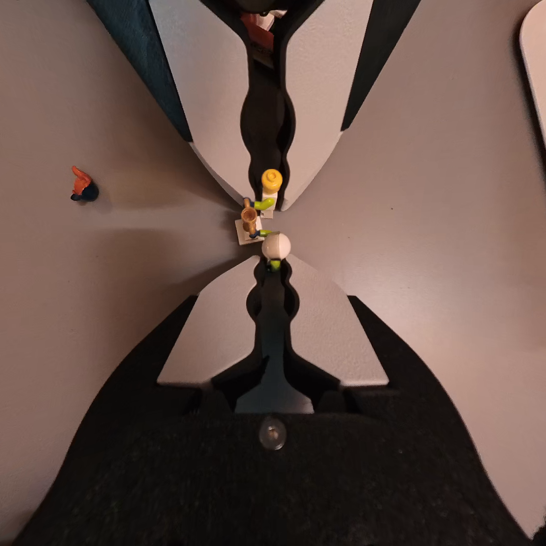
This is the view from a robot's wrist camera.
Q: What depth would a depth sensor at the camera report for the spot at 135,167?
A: Roughly 0.150m from the viewpoint.
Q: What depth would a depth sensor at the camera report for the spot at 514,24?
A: Roughly 0.156m from the viewpoint.
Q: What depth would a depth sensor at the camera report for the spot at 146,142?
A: Roughly 0.151m from the viewpoint.
